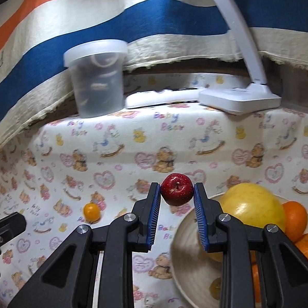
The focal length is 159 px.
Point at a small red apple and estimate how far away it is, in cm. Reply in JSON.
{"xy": [177, 189], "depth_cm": 11.6}
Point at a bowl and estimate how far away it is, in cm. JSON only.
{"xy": [181, 245], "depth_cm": 15.5}
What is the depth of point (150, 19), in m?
0.174
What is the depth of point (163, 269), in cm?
13.9
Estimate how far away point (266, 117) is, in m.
0.195
